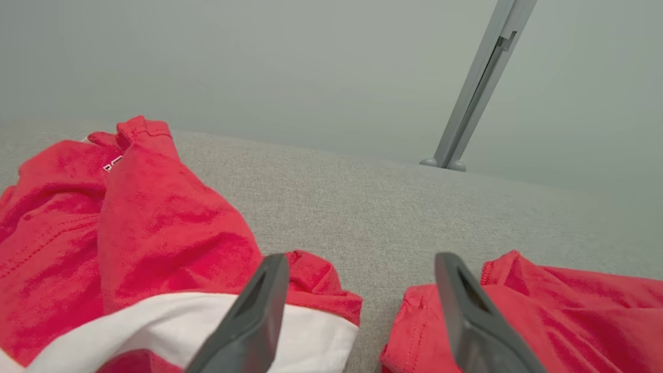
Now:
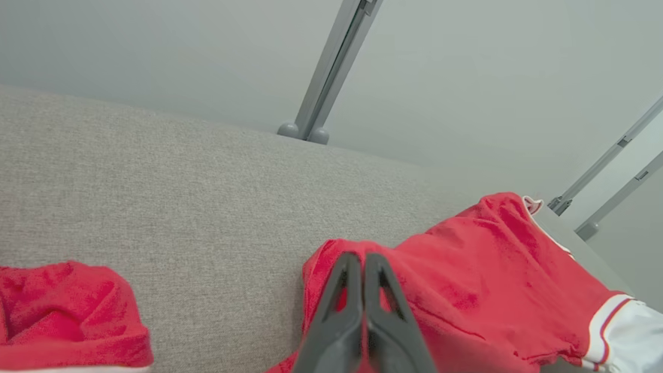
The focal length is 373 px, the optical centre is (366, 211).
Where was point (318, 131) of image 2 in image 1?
[455, 163]
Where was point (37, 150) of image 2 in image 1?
[258, 179]
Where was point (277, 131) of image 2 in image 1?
[420, 163]
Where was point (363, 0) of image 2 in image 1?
[500, 38]
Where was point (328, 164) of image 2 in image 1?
[474, 187]
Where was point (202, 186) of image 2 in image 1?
[372, 205]
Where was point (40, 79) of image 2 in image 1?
[240, 134]
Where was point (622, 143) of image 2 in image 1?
out of view
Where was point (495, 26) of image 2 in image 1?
[644, 41]
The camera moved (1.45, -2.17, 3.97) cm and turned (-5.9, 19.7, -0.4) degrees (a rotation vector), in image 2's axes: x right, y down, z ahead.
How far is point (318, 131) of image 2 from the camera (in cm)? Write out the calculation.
Same point in image 1: (455, 163)
Lens distortion: small
Without the rotation = (455, 163) rotated by (5.9, -19.7, 0.4) degrees = (326, 125)
Disparity in x = 326 − 318 = 8 px, too small to triangulate
Depth ≈ 74.7 cm
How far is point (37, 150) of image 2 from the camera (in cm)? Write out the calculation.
Same point in image 1: (258, 179)
Lens distortion: too large to triangulate
Depth ≈ 24.4 cm
